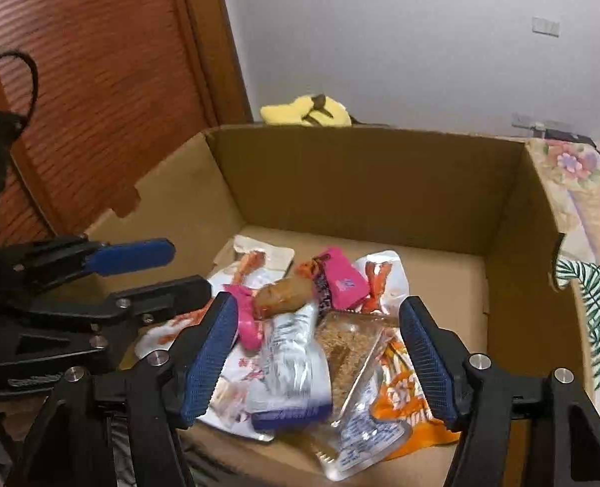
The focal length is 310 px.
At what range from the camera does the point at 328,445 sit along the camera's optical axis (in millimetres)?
163

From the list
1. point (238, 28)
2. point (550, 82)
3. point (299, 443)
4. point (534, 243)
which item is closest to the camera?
point (534, 243)

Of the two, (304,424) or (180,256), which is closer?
(304,424)

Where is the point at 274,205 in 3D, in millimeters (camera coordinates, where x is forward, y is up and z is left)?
(329, 41, 28)

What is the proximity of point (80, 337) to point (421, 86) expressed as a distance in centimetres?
191.8

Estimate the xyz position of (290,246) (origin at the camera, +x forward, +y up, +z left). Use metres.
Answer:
(0.328, -0.003, 0.010)

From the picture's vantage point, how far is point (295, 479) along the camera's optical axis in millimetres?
159

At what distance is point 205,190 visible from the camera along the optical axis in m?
0.31

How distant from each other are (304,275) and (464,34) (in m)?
1.74

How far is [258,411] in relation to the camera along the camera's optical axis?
176 mm

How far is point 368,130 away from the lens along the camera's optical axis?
9.10 inches

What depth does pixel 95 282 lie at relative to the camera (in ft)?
0.67

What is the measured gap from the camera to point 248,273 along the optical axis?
0.29 metres

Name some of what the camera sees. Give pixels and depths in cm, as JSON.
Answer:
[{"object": "brown snack", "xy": [284, 292], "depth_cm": 24.5}, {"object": "wooden door", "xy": [92, 88], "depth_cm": 61.7}, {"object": "yellow plush toy", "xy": [307, 110], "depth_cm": 88.1}, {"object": "orange packet", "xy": [407, 392], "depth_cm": 17.7}, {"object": "silvery packet", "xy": [292, 362], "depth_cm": 19.1}, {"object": "open cardboard box", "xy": [367, 183], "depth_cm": 26.5}]

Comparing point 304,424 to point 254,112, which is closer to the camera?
point 304,424

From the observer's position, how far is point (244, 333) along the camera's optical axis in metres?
0.24

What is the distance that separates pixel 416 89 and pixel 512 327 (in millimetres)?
1807

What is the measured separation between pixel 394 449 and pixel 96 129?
3.012 ft
